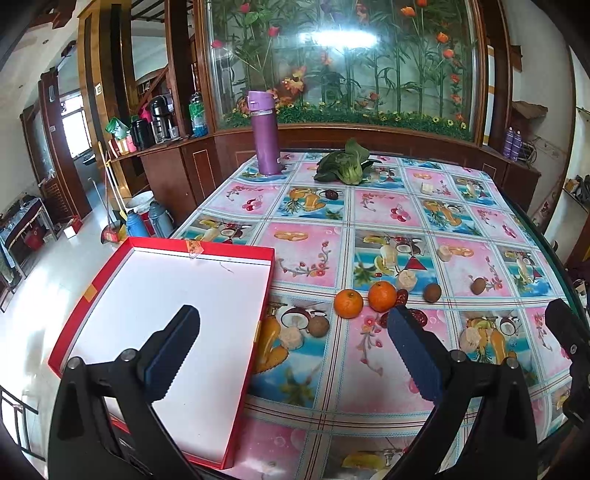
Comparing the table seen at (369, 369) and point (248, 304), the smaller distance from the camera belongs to the table seen at (369, 369).
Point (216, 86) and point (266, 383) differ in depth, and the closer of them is point (266, 383).
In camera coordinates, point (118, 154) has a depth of 1.379 meters.
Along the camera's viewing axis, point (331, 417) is 0.154 meters out.
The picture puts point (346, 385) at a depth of 0.179 meters.
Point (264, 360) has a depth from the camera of 0.206 meters.
